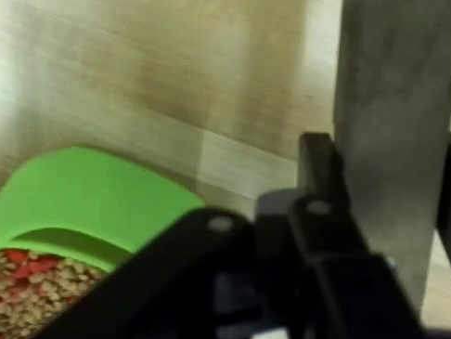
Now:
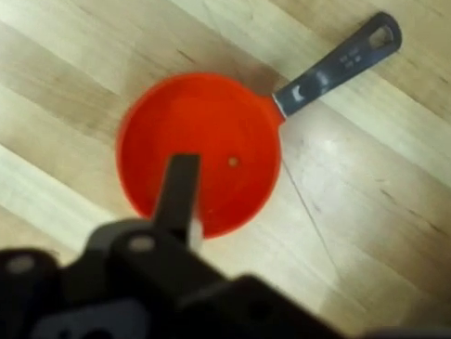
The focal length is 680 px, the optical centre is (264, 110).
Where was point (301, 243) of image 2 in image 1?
out of view
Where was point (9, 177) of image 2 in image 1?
out of view
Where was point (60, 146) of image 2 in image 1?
out of view
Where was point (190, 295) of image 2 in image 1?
on the gripper
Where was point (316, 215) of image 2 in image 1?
out of view
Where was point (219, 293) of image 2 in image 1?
on the gripper
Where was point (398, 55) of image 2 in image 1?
out of view
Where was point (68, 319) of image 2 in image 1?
on the gripper
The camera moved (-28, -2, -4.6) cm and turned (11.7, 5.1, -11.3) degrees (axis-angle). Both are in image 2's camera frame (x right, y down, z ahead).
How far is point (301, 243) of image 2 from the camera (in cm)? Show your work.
In image 1: out of view, so can't triangulate
Estimated depth ≈ 34.7 cm
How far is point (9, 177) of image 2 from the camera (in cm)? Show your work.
In image 1: out of view, so can't triangulate
Estimated depth ≈ 33.2 cm
